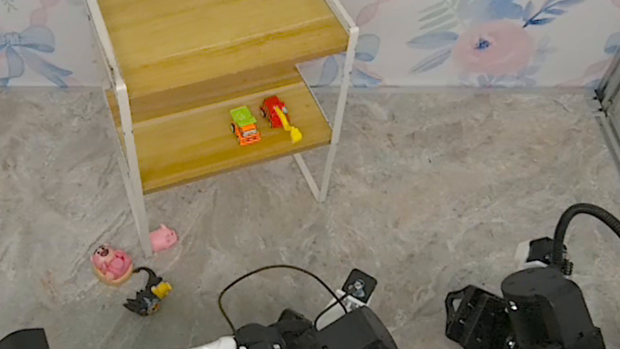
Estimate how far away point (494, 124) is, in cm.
119.6
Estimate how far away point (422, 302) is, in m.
0.978
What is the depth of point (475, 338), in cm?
73.4
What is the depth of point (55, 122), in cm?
119.1
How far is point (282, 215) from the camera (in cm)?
106.9
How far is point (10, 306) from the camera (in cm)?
96.5
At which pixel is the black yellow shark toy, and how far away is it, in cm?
(151, 295), 94.6 cm
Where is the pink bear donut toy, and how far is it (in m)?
(111, 265), 0.977 m
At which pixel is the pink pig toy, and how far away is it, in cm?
(162, 238), 101.5 cm
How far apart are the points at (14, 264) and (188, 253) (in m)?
0.259
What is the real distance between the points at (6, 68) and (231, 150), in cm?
52.5
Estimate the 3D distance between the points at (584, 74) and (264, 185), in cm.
64.4
